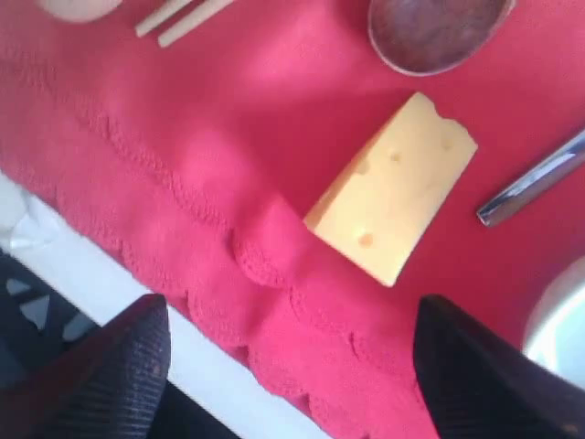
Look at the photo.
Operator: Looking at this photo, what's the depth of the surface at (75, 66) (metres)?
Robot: 0.195 m.
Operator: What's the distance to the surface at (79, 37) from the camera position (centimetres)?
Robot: 19.1 cm.
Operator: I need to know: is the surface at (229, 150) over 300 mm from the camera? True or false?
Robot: False.
